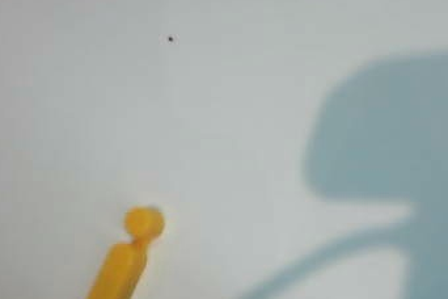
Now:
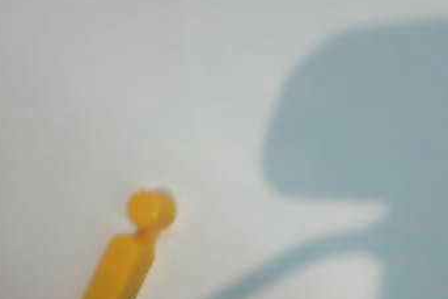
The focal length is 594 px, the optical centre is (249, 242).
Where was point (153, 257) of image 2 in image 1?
[146, 261]
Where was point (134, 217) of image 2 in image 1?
[130, 229]
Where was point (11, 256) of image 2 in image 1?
[27, 263]
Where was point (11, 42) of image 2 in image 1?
[26, 87]
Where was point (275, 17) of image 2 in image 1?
[241, 69]
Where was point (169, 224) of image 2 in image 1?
[159, 234]
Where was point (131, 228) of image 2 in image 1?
[128, 239]
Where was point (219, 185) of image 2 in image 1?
[198, 202]
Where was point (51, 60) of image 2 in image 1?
[61, 102]
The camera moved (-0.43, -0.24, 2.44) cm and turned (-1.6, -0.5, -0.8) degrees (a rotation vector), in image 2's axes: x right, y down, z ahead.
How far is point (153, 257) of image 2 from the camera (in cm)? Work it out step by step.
In image 1: (146, 261)
Lens distortion: small
Corrected for the turn = (146, 261) rotated by (1.6, 0.5, 0.8) degrees = (151, 243)
Disparity in y = 243 − 257 = -14 px
Pixels from centre = 243 − 242 = 1 px
Depth = (focal length × move down − pixels from centre × move ahead) / disparity = (594 × (-0.24) − 1 × 2.44) / (-14) = (-142.56 − 2.44) / (-14) = -145 / (-14) = 10.4 cm
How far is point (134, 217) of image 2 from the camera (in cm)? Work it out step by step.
In image 1: (130, 229)
Lens distortion: small
Corrected for the turn = (130, 229) rotated by (1.6, 0.5, 0.8) degrees = (136, 211)
Disparity in y = 211 − 217 = -6 px, too small to triangulate
Depth ≈ 10.2 cm
